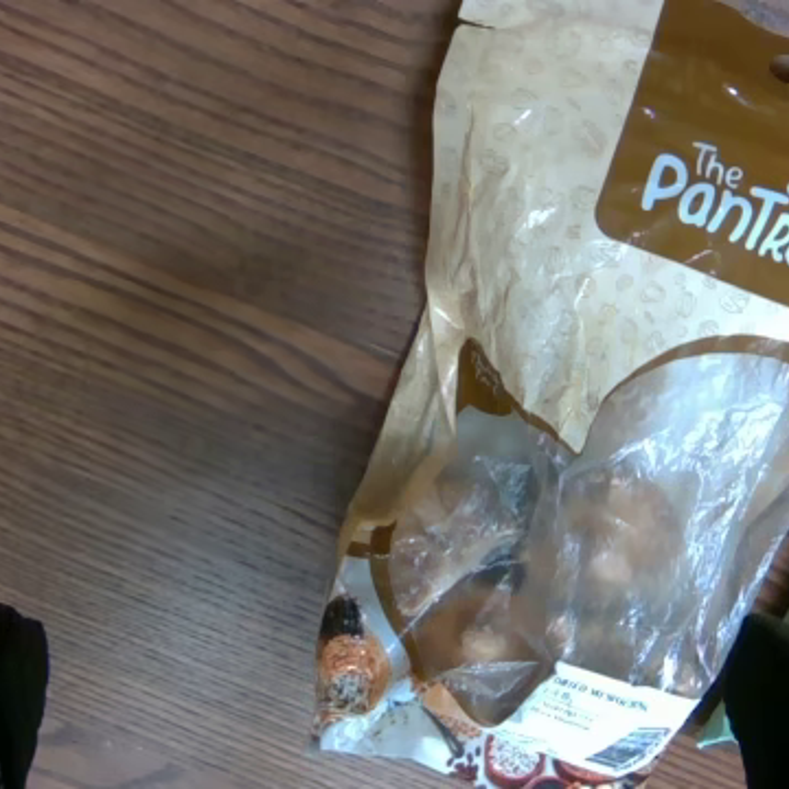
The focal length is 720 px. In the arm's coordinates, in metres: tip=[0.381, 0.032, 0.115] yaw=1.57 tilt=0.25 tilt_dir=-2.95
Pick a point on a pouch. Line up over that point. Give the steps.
Pouch: pixel (632, 395)
Going straight down, the gripper lands at: (389, 432)
Gap right in the picture ≈ 0.059 m
Gap up in the picture ≈ 0.018 m
Picture right, in the arm's axes = (cos(yaw), sin(yaw)) = (cos(1.57), sin(1.57)) = (0.001, 1.000)
Picture up, in the arm's axes = (-sin(yaw), cos(yaw)) = (-1.000, 0.001)
Move = gap right · picture right + gap up · picture up = 0.059 · (0.001, 1.000) + 0.018 · (-1.000, 0.001) = (-0.018, 0.059) m
Target = tip + move = (0.381, 0.032) + (-0.018, 0.059) = (0.363, 0.091) m
Distance to move = √((-0.018)² + 0.059²) = 0.062 m
Lined up to begin with (within 0.02 m)? 0.062 ≥ 0.02, so no
